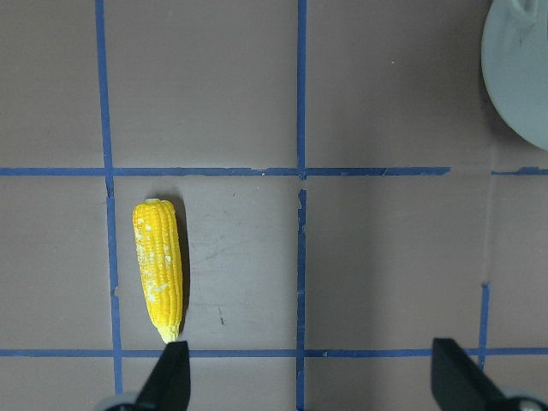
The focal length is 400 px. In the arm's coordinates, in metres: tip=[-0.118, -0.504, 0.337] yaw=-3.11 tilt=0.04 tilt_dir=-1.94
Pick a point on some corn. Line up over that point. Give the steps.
Corn: at (155, 224)
Going straight down, the gripper lands at: (284, 231)
Error right in the picture ≈ -0.150 m
Error up in the picture ≈ 0.018 m
Picture right, in the arm's axes = (cos(yaw), sin(yaw)) = (cos(-3.11), sin(-3.11)) = (-1.000, -0.032)
Picture up, in the arm's axes = (-sin(yaw), cos(yaw)) = (0.032, -1.000)
Move = error right * picture right + error up * picture up = -0.150 * (-1.000, -0.032) + 0.018 * (0.032, -1.000) = (0.151, -0.013) m
Goal = tip + move = (-0.118, -0.504) + (0.151, -0.013) = (0.033, -0.517) m
Length of the move = sqrt(0.151^2 + (-0.013)^2) = 0.152 m
Lined up before the move (within 0.02 m)? 0.152 >= 0.02, so no
